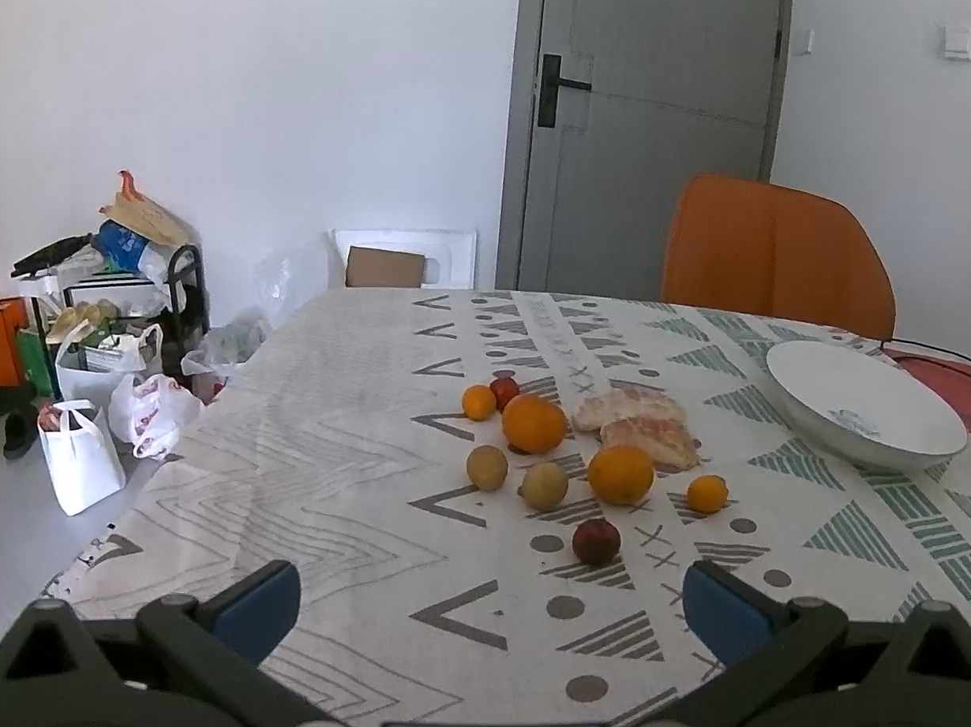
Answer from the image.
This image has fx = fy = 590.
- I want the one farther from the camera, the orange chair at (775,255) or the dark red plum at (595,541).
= orange chair
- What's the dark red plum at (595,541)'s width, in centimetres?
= 3
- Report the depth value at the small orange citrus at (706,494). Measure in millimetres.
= 343
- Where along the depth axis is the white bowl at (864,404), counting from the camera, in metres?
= 0.48
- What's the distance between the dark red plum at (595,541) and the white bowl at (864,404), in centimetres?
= 36
